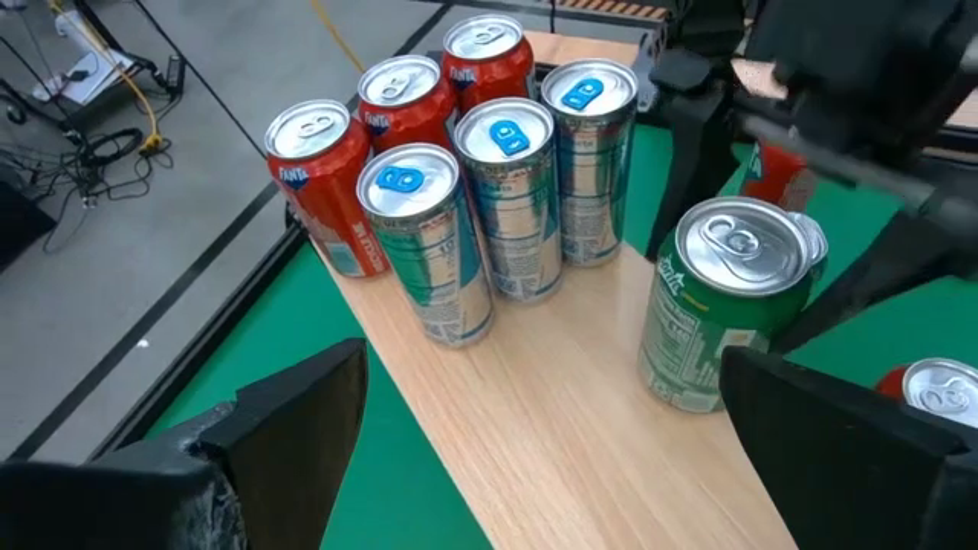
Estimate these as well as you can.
The green can at 731,287 width? Answer: 6.0 cm
What's the range from the camera to the silver-topped can at 589,89? Answer: 26.7 cm
